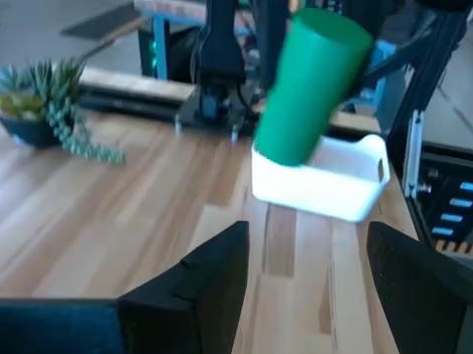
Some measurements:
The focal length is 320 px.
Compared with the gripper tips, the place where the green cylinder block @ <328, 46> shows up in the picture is higher.
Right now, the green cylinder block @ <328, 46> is 0.066 m from the gripper tips.
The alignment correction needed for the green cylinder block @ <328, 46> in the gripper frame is 0.005 m right and 0.061 m up.
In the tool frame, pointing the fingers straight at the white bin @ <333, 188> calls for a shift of 0.055 m right and 0.105 m down.
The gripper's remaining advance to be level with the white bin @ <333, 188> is 0.319 m.
